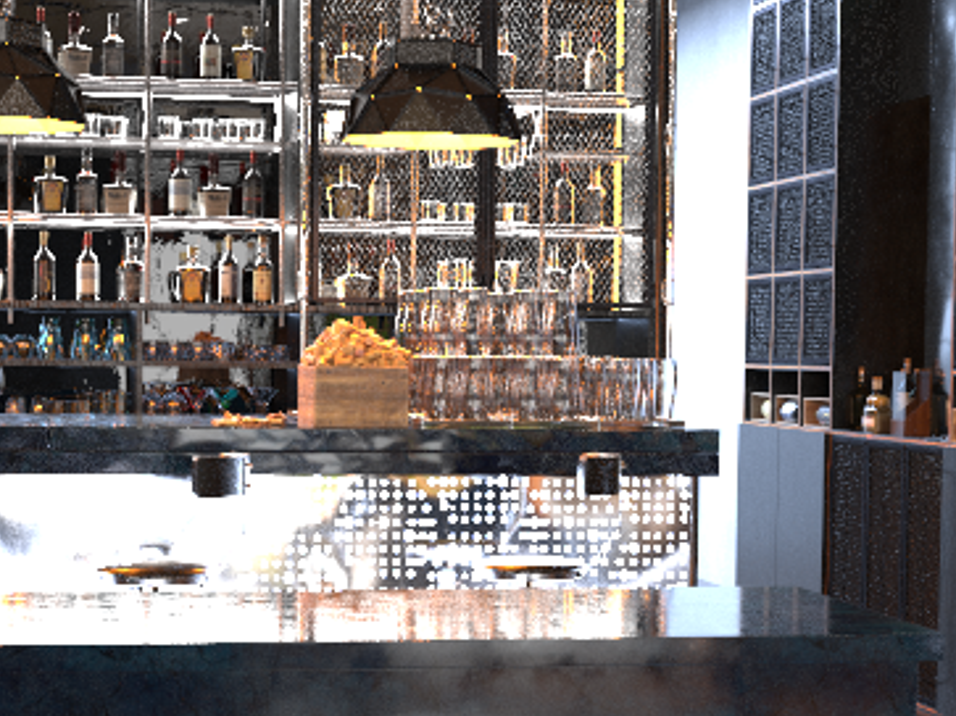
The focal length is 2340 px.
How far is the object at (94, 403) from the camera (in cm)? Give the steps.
Endpoints: (44, 407), (131, 407)
Real size ≈ 36.5 cm
Size in pixels = 131 - 44 = 87 px
Distance = focal length · real size / size in pixels = 2340 · 36.5 / 87 = 981.7 cm
